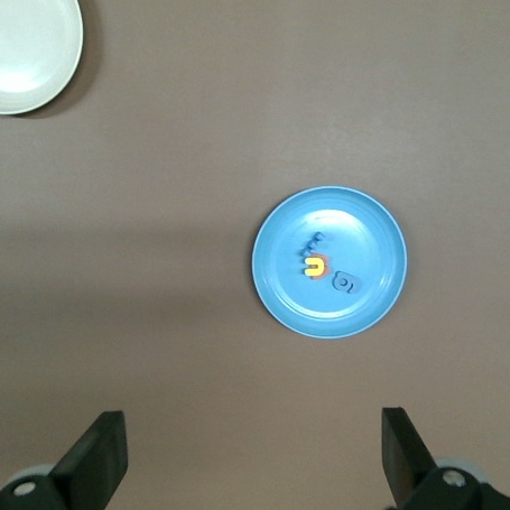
the blue plate seen at x=330, y=247 how wide
[meters] No need to be exact. Just the number. 0.20
Camera distance of the blue plate seen at x=330, y=247? [meters] No need to be exact. Just the number. 0.57
